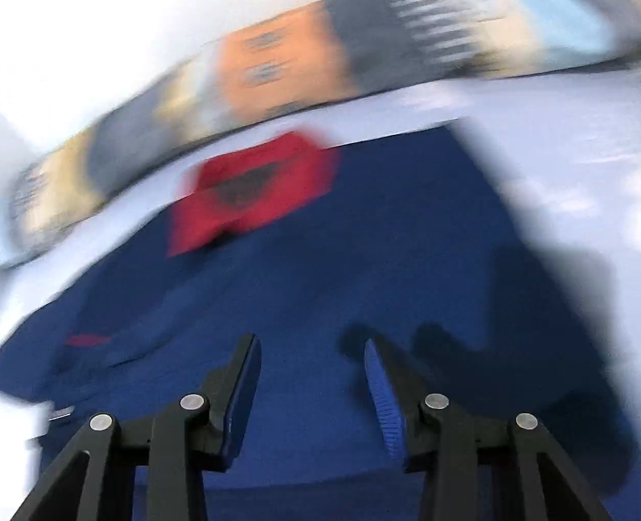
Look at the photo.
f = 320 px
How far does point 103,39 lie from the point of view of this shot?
About 23.7in.
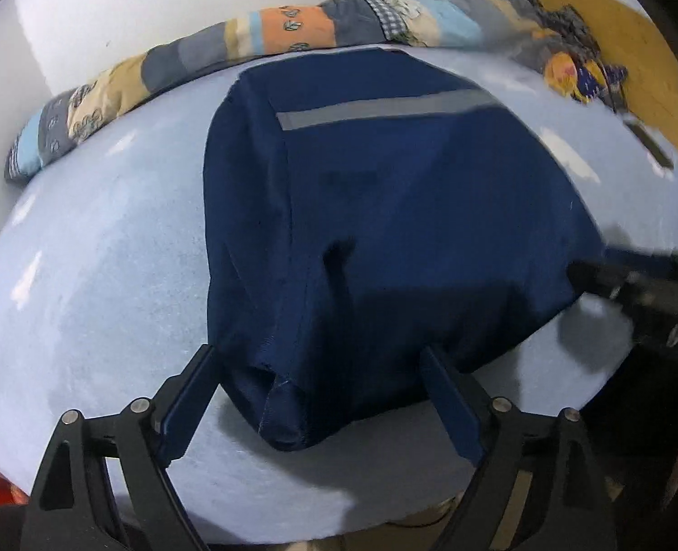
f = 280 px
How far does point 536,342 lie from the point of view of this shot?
About 5.2in.
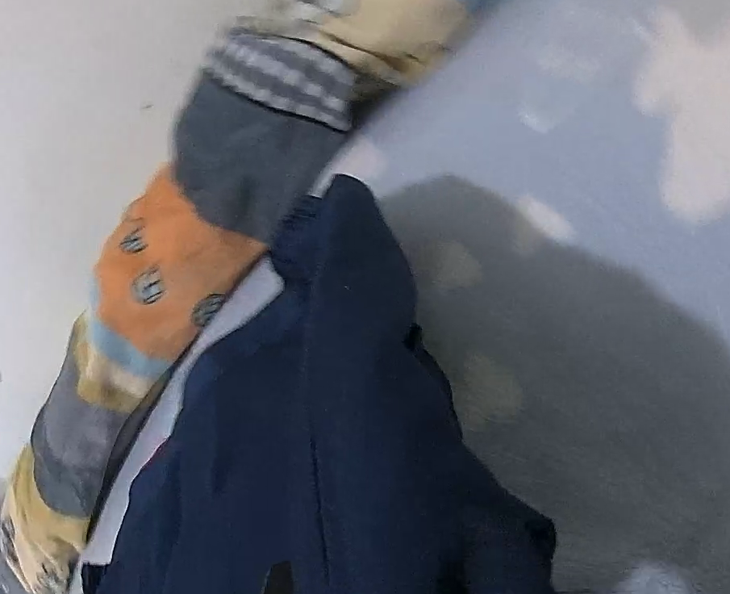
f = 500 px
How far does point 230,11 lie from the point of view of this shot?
About 30.9in.
